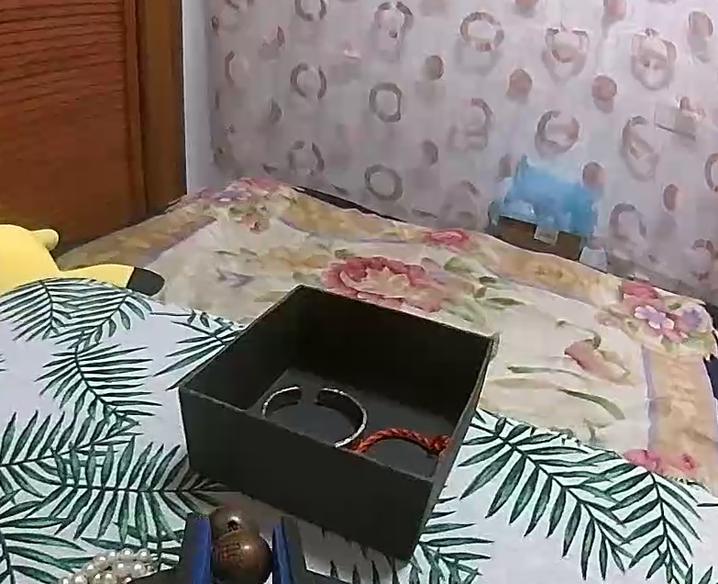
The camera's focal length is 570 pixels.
What depth would a depth sensor at the camera report for the spot at (651,257)? Reply in plain English.
Answer:
The range from the camera to the spot at (651,257) is 189 cm.
how far the spot at (348,140) from the spot at (418,331)
Reply in plain English.
Answer:
The 3D distance between the spot at (348,140) and the spot at (418,331) comes to 195 cm.
What's the camera depth reading for the spot at (100,538)? Reply in plain English.
Answer:
In this image, the depth of the spot at (100,538) is roughly 23 cm.
